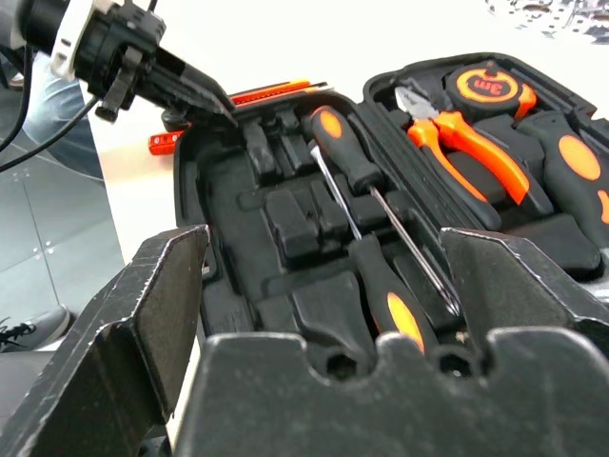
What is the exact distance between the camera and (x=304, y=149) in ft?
0.896

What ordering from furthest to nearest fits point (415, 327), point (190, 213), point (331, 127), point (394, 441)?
point (331, 127), point (190, 213), point (415, 327), point (394, 441)

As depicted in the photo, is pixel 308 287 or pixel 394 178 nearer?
pixel 308 287

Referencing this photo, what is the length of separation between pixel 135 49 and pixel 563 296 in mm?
263

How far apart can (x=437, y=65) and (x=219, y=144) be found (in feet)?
0.619

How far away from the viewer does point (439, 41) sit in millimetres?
386

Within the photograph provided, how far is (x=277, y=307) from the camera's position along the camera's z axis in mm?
198

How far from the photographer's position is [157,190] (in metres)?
0.271

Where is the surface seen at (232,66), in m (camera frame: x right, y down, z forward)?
(-0.067, -0.163, 0.379)

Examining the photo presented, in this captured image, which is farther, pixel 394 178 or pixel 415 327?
pixel 394 178

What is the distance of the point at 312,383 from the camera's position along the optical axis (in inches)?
1.81

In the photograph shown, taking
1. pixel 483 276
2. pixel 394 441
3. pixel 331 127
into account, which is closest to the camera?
pixel 394 441

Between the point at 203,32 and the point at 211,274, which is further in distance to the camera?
the point at 203,32

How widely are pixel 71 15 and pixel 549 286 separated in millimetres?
275

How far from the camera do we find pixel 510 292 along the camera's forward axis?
0.235 feet

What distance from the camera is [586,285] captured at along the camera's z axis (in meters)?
0.194

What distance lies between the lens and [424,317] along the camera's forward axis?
186 millimetres

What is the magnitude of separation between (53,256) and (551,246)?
49.03 inches

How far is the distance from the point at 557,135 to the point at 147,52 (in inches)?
10.73

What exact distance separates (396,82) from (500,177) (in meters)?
0.118

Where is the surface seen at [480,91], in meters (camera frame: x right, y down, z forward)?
(0.136, -0.103, 0.283)

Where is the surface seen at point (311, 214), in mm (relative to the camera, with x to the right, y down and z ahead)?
(8, -8, 237)

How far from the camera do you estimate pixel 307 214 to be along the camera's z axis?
0.237 metres
